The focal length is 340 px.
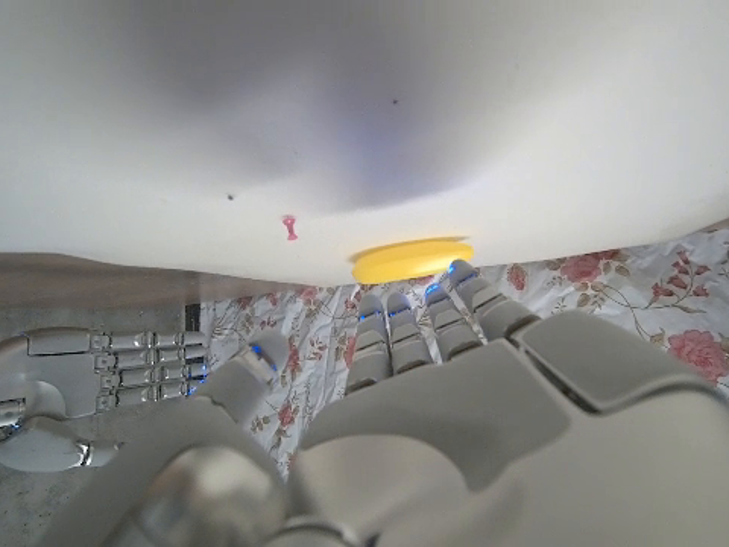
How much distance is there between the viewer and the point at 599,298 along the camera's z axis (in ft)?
1.735

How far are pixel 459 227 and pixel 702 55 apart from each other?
0.208 meters

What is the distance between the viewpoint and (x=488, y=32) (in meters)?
0.099

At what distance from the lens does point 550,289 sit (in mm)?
568

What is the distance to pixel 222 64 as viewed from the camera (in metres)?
0.110

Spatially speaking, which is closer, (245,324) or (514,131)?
(514,131)

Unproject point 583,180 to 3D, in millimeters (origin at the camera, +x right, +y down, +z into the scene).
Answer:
(148, -58, 215)

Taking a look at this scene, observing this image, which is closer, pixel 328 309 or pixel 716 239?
pixel 716 239

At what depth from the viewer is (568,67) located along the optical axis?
0.373 feet

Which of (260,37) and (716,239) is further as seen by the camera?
(716,239)

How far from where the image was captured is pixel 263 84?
118 mm

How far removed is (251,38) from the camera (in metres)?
0.100

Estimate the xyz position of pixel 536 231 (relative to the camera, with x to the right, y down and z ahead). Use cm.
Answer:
(19.2, -4.2, 35.9)

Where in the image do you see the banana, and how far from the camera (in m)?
(410, 259), 0.356 m

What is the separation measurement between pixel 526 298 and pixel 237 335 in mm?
724

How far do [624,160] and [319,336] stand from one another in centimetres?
69.4

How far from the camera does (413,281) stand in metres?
0.707

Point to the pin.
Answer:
(290, 228)

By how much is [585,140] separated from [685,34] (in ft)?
0.209
